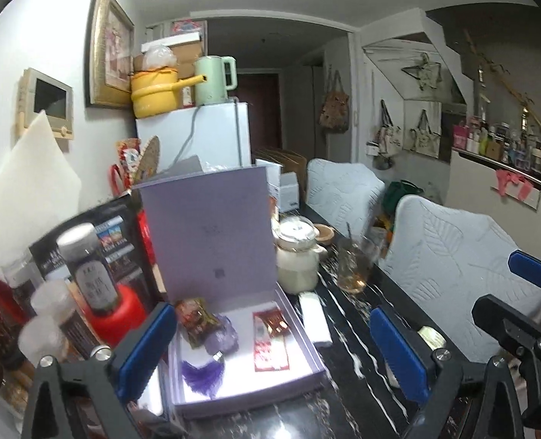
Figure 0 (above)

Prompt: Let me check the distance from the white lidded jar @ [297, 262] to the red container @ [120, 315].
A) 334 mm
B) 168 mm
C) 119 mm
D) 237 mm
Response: A

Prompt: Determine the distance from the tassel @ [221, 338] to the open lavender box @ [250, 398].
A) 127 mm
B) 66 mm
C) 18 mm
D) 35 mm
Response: A

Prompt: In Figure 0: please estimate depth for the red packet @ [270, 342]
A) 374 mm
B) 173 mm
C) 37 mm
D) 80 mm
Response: A

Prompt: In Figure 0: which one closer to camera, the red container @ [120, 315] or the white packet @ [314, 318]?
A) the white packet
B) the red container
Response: B

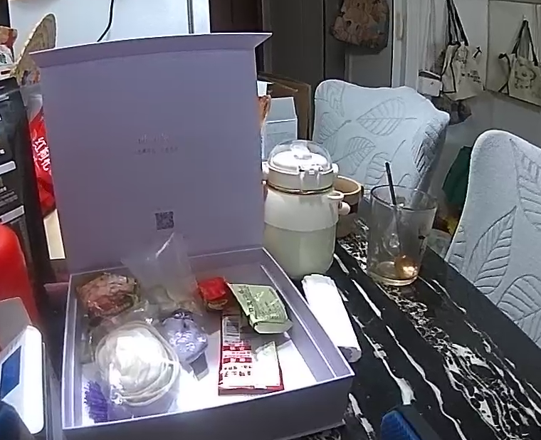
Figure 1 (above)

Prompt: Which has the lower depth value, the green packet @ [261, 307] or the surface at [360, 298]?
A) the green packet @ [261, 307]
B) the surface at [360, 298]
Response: A

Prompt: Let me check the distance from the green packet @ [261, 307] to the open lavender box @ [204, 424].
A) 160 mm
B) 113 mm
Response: A

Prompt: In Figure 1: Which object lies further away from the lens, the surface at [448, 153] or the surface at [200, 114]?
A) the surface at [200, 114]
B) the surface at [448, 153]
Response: B

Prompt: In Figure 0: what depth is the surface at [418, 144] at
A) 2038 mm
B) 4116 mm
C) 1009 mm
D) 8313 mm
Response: A

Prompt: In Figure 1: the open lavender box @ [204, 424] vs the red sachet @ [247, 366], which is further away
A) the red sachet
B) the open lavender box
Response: A

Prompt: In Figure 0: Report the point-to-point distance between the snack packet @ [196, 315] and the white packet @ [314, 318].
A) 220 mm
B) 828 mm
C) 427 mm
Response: A

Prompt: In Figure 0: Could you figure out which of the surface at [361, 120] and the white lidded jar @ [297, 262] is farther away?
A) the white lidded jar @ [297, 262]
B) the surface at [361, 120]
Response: B

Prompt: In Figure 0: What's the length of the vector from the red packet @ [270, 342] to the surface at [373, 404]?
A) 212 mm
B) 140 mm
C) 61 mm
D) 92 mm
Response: A

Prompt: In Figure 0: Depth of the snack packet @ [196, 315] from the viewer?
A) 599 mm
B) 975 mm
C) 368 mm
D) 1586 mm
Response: C

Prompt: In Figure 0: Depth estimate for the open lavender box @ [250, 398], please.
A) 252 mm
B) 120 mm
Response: A

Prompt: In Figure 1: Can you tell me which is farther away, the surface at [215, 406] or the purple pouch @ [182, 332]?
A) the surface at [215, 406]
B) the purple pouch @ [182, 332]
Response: B

